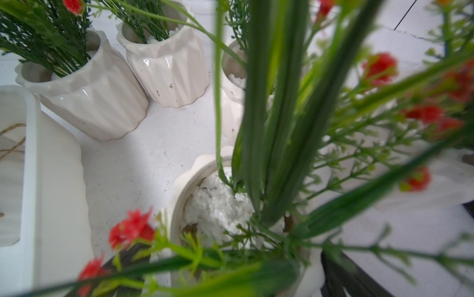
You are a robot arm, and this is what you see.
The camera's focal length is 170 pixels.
If the potted gypsophila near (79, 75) were dragged vertically to the bottom of the photo, would the bottom-left quarter contain it?

yes

Laying a cloth over one half of the frame, right or left, which half leaves the potted gypsophila uncovered?

right

In a per-half count of items, which half's total, left or right, does the pot near (97, 98) not add to?

right

